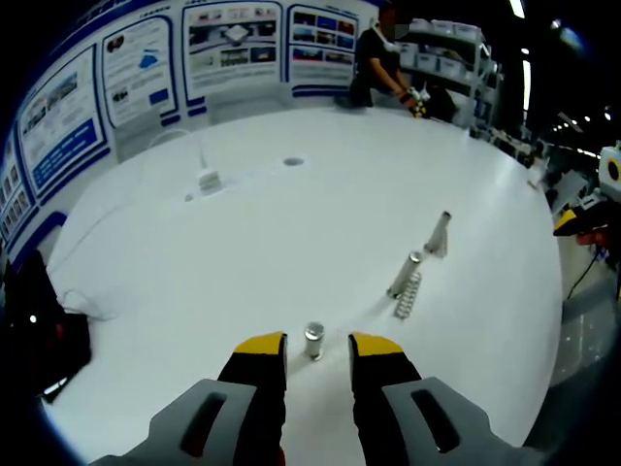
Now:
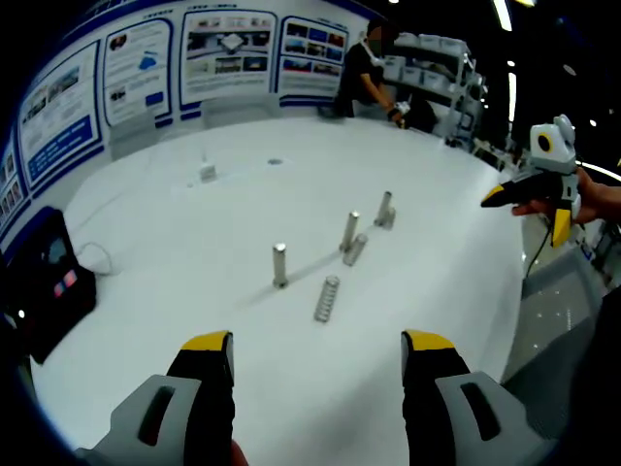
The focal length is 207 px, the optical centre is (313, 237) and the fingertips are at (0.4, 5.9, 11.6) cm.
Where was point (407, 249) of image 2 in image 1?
[464, 285]
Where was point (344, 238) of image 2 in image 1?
[396, 282]
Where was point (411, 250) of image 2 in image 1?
[469, 286]
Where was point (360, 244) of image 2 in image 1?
[414, 284]
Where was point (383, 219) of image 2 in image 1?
[436, 245]
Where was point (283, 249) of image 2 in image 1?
[318, 338]
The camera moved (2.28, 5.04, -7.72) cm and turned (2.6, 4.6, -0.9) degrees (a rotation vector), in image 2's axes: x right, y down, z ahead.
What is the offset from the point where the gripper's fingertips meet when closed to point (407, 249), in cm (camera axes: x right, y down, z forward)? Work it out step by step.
Match in image 1: (464, 285)
Lens distortion: too large to triangulate
Depth by eye: about 28.3 cm
Right of the camera: about 13.8 cm
Down from the camera: about 1.8 cm
Offset = (right, down, depth) - fingertips = (13.8, 1.8, 28.3) - (0.4, 5.9, 11.6) = (13.4, -4.1, 16.7) cm
Between the fingers? no
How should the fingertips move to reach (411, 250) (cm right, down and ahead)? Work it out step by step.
Match in image 1: (469, 286)
Lens distortion: too large to triangulate
Depth by eye: about 28.2 cm
Right of the camera: about 14.6 cm
Down from the camera: about 2.0 cm
Offset = (right, down, depth) - fingertips = (14.6, 2.0, 28.2) - (0.4, 5.9, 11.6) = (14.2, -3.9, 16.6) cm
Between the fingers? no
